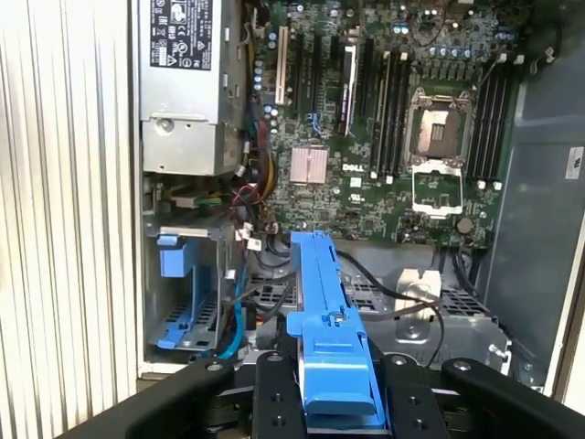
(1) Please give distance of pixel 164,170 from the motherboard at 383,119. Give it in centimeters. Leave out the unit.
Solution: 27.4
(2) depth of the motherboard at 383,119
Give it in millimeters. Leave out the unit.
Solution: 451
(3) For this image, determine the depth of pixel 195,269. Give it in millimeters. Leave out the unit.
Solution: 388
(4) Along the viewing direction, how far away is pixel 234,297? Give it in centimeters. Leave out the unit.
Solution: 41.1
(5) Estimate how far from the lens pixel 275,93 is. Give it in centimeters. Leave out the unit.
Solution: 44.6
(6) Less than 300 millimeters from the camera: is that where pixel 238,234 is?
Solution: no
